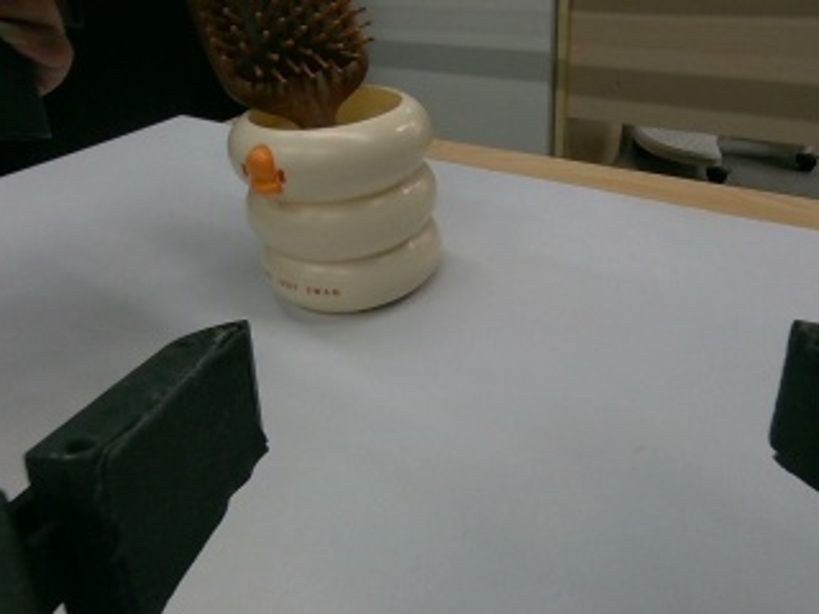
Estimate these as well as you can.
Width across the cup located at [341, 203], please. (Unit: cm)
9.3

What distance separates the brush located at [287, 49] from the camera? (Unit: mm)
271

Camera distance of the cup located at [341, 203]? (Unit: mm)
265

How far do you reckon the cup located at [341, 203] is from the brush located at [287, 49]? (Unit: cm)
8.2

